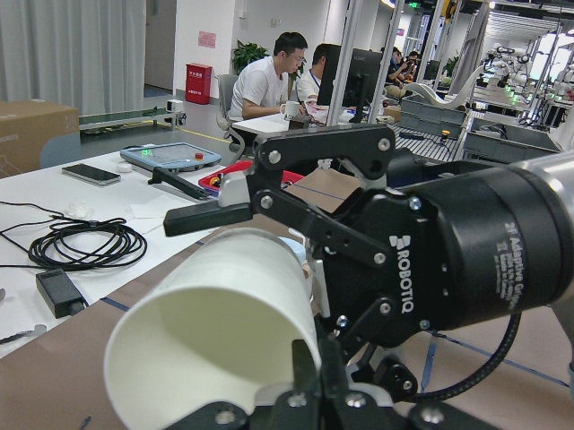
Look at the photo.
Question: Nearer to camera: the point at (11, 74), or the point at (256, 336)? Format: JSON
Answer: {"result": "point at (256, 336)"}

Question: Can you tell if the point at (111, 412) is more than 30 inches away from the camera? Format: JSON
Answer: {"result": false}

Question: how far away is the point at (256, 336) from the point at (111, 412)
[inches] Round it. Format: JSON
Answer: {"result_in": 14}

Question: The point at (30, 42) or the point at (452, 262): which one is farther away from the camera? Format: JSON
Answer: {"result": "point at (30, 42)"}

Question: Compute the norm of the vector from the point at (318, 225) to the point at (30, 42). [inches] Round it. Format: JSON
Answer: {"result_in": 156}

